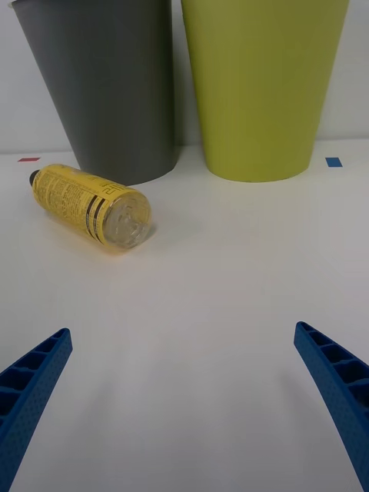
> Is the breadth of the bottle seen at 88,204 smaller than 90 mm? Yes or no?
Yes.
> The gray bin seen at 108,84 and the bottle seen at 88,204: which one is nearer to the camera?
The bottle.
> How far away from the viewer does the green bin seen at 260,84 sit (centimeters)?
The camera is 33.7 cm from the green bin seen at 260,84.
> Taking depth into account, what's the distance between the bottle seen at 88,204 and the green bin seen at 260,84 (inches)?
Just about 9.1 in.
